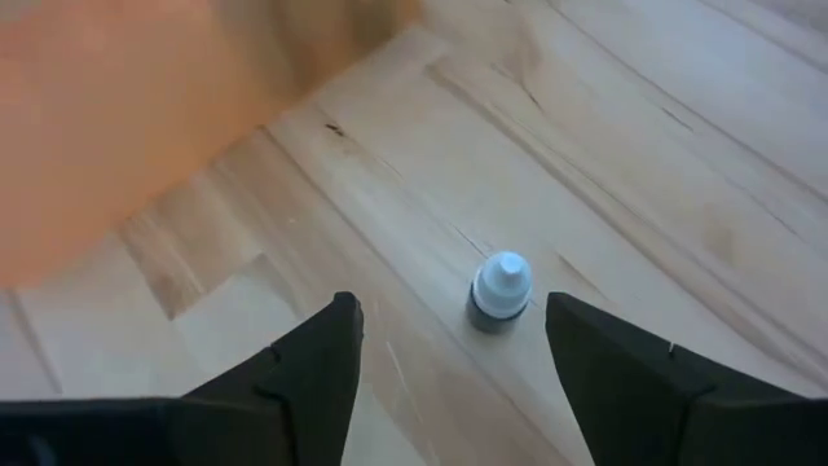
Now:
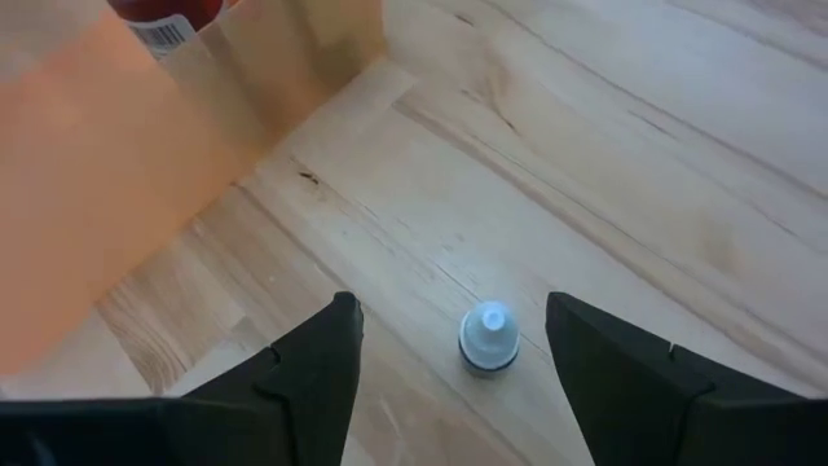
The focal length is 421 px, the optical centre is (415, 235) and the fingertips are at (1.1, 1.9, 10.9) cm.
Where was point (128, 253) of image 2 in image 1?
[151, 181]
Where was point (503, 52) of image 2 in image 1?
[536, 31]
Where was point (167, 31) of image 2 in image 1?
out of view
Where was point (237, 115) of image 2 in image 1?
[273, 59]
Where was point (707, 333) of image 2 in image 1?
[699, 311]
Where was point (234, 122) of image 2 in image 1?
[270, 65]
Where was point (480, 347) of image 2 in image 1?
[494, 292]
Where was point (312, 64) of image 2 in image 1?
[351, 18]
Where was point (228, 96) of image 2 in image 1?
[268, 37]
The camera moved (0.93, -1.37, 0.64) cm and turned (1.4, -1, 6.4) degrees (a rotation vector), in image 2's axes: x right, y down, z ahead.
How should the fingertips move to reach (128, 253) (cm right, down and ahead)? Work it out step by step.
Match in image 1: (151, 181)
Lens distortion: small
Without the rotation = (151, 181) rotated by (-1.4, 1, -6.4) degrees = (158, 221)
Disparity in y = 221 − 253 = -32 px
Pixels from centre = 221 − 235 = -14 px
Depth = (focal length × move down − pixels from centre × move ahead) ÷ disparity = (421 × (-1.37) − (-14) × 0.64) ÷ (-32) = (-576.77 − (-8.96)) ÷ (-32) = -567.81 ÷ (-32) = 17.7 cm
Right of the camera ≈ -12.2 cm
Down from the camera ≈ 0.7 cm
Offset = (right, down, depth) − fingertips = (-12.2, 0.7, 17.7) − (1.1, 1.9, 10.9) = (-13.3, -1.2, 6.8) cm
If I closed now, would that point be between the fingertips? no
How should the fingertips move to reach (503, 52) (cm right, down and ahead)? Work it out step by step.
Match in image 1: (536, 31)
Lens distortion: small
Without the rotation = (536, 31) rotated by (-1.4, 1, -6.4) degrees = (520, 30)
Disparity in y = 30 − 52 = -22 px
Pixels from centre = 30 − 235 = -205 px
Depth = (focal length × move down − pixels from centre × move ahead) ÷ disparity = (421 × (-1.37) − (-205) × 0.64) ÷ (-22) = (-576.77 − (-131.2)) ÷ (-22) = -445.57 ÷ (-22) = 20.3 cm
Right of the camera = (x − centre x) × depth ÷ focal length = (503 − 415) × 20.3 ÷ 421 = 4.2 cm
Down from the camera = (y − centre y) × depth ÷ focal length = (52 − 235) × 20.3 ÷ 421 = -8.8 cm
Offset = (right, down, depth) − fingertips = (4.2, -8.8, 20.3) − (1.1, 1.9, 10.9) = (3.1, -10.7, 9.4) cm
If I closed now, would that point be between the fingertips? no
